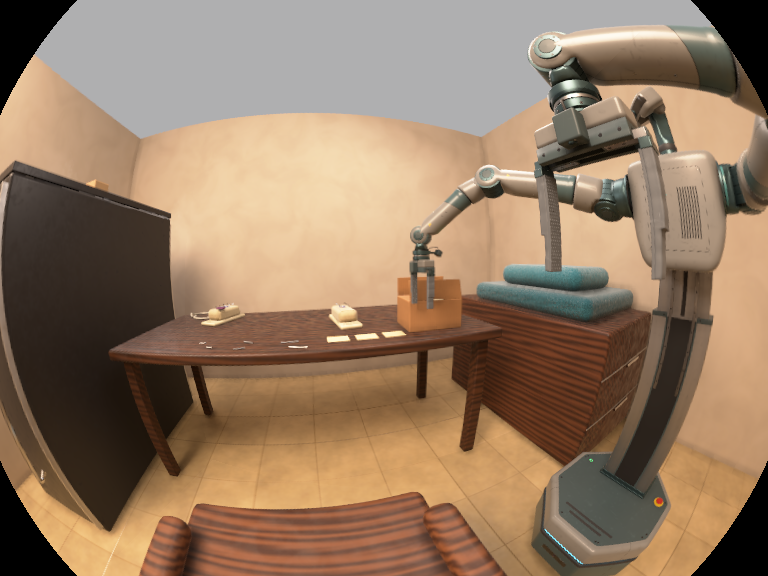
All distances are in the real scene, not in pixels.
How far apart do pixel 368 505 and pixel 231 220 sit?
7.603 feet

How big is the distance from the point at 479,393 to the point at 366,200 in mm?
1877

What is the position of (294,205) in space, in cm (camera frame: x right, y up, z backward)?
(-80.6, 74.3, -210.7)

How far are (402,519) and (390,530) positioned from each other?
0.043 m

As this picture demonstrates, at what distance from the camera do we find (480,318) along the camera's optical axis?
173.4 cm

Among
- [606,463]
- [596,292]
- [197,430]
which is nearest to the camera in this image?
[606,463]

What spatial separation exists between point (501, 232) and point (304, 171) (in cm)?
208.7

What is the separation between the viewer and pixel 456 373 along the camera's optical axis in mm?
2067

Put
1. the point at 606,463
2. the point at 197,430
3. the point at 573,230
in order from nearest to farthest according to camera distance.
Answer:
1. the point at 606,463
2. the point at 197,430
3. the point at 573,230

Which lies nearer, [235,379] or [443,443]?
[443,443]

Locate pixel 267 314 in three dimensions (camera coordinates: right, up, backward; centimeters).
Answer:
(-74.9, -17.0, -151.0)

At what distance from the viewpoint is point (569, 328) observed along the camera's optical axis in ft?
3.248

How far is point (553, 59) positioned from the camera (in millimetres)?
155

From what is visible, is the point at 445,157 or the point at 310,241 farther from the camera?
the point at 445,157

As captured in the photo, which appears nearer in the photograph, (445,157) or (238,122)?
(238,122)

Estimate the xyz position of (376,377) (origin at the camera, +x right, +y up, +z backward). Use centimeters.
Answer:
(-7.0, -83.9, -227.9)

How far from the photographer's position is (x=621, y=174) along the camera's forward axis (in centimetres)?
107.1

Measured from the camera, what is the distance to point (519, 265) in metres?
1.521

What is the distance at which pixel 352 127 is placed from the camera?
7.083 feet

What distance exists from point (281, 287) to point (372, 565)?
2143 mm

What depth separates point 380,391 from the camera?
79.01 inches

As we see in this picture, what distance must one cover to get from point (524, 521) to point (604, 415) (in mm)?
695

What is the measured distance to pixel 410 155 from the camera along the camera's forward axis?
7.691ft
